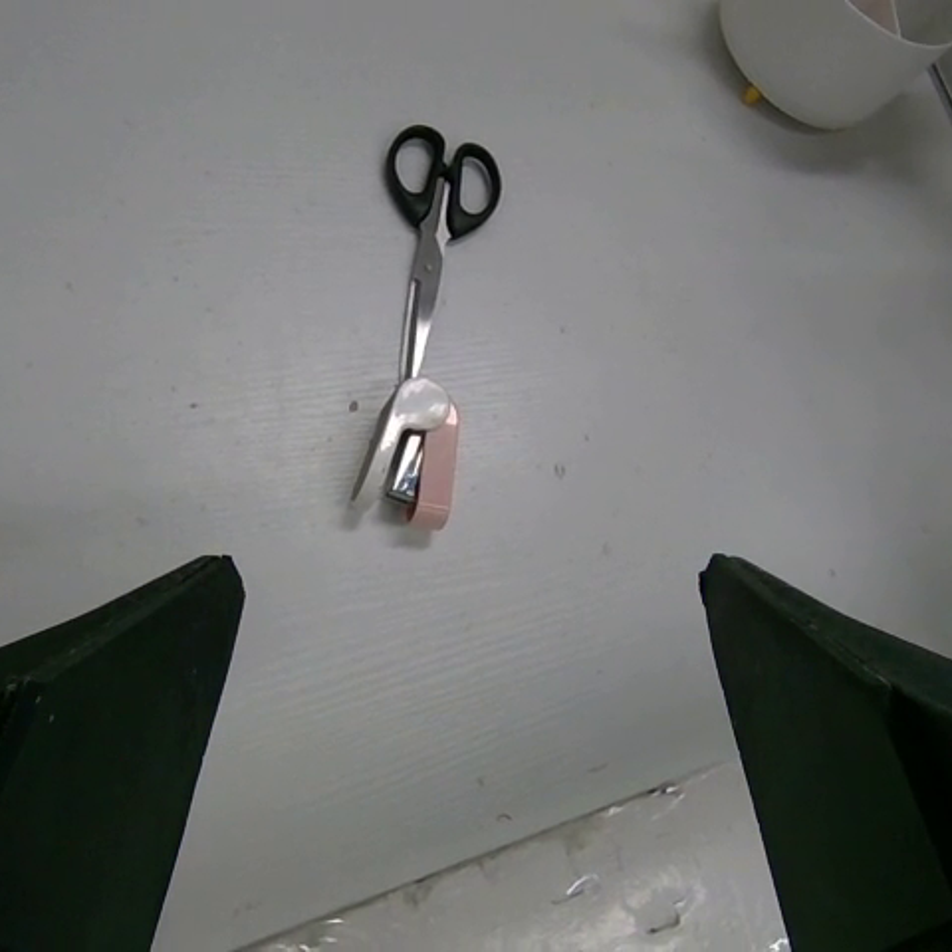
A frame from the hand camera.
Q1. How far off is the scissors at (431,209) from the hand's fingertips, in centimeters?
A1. 30.6

